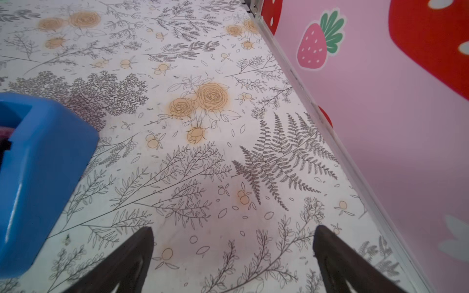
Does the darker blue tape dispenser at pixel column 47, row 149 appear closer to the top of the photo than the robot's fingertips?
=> Yes.
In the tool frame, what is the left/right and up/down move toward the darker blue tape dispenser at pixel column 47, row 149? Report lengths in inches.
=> It's 5.3 in to the left and 1.2 in up.
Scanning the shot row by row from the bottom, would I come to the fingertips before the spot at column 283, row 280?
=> No.
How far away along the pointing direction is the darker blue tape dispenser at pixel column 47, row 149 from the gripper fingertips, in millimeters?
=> About 42 mm.
